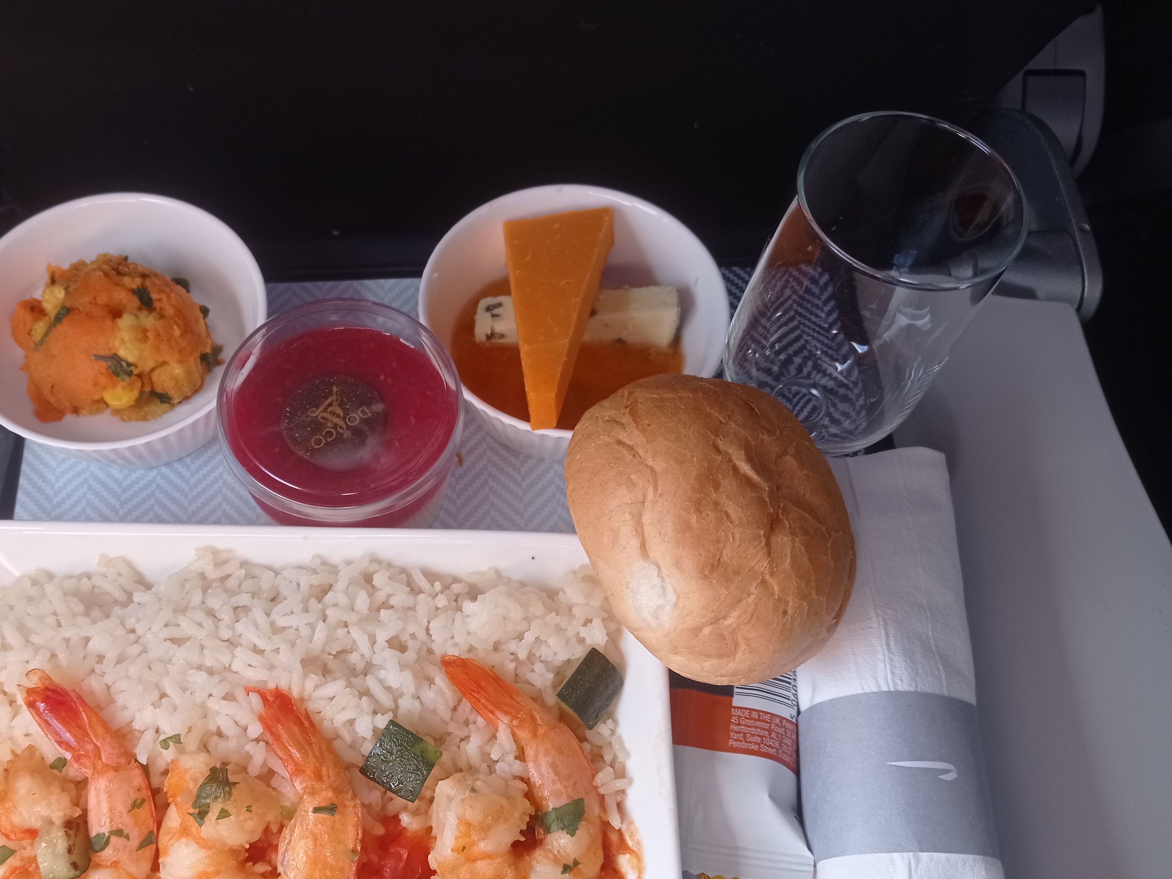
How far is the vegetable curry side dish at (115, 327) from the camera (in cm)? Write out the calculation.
Edges: (12, 336), (211, 336)
Real size ≈ 6.3 cm
Apparent size = 211 − 12 = 199 px
Focal length ≈ 1120 px
Depth = focal length × real size / apparent size = 1120 × 6.3 / 199 = 35.5 cm
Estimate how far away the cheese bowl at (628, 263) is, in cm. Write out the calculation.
Edges: (464, 395), (714, 260)
Real size ≈ 9.3 cm
Apparent size = √((714 − 464)² + (395 − 260)²) = 284 px
Depth = focal length × real size / apparent size = 1120 × 9.3 / 284 = 36.7 cm
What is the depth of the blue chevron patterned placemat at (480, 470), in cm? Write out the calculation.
Edges: (15, 516), (747, 272)
Real size ≈ 25.7 cm
Apparent size = √((747 − 15)² + (516 − 272)²) = 772 px
Depth = focal length × real size / apparent size = 1120 × 25.7 / 772 = 37.3 cm
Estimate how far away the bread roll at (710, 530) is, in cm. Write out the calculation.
Edges: (712, 378), (712, 683)
Real size ≈ 7.7 cm
Apparent size = 683 − 378 = 305 px
Depth = focal length × real size / apparent size = 1120 × 7.7 / 305 = 28.3 cm
